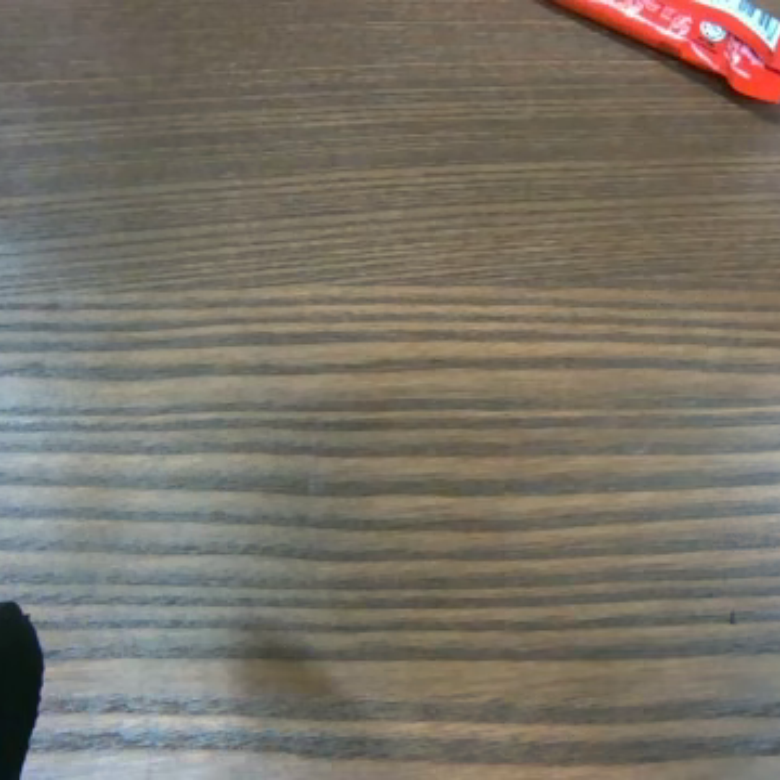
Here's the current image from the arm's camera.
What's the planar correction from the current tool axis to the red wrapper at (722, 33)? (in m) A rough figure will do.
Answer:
0.08 metres right / 0.08 metres up
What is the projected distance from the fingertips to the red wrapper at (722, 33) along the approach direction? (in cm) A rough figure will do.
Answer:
Approximately 16 centimetres
